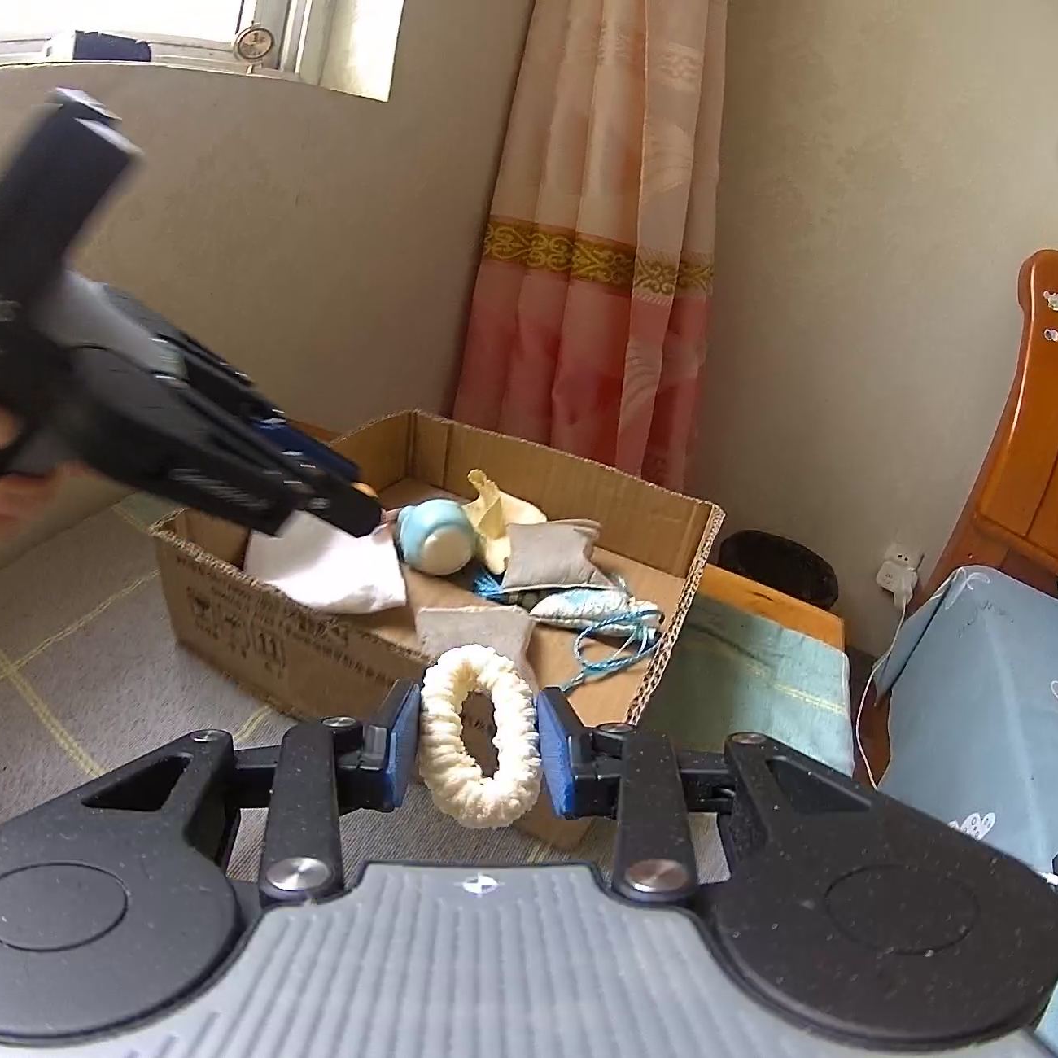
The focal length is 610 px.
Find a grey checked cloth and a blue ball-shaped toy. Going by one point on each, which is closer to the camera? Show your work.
Grey checked cloth: pixel (12, 692), depth ~ 26.9 cm
Blue ball-shaped toy: pixel (435, 542), depth ~ 36.4 cm
Compare the depths: 26.9 < 36.4
Closer to the camera: grey checked cloth
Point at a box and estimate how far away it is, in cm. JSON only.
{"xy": [305, 644], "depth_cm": 26.0}
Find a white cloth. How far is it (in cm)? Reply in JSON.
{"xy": [330, 570], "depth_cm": 36.4}
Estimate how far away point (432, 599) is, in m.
0.364
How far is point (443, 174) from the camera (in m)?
0.681
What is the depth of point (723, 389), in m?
1.115
